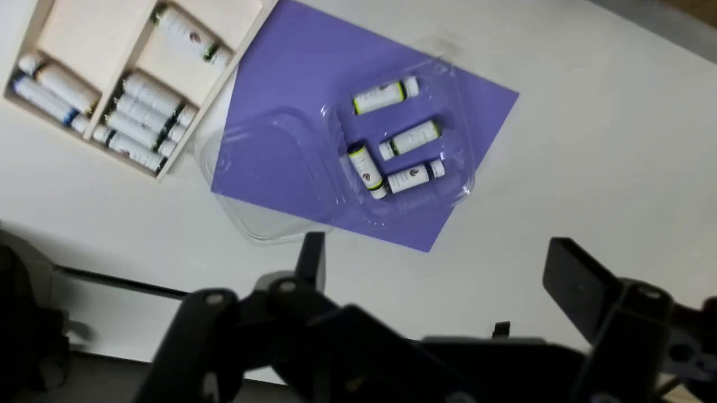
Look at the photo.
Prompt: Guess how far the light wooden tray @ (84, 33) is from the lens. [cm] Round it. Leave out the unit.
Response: 43

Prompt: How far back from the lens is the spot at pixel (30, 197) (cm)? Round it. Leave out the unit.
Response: 52

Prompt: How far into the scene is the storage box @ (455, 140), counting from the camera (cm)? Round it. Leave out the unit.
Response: 54

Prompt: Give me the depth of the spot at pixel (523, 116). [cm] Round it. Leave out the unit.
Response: 53

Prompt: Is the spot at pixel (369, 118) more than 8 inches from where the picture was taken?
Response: yes

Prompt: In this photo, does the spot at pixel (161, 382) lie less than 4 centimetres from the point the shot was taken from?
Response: no

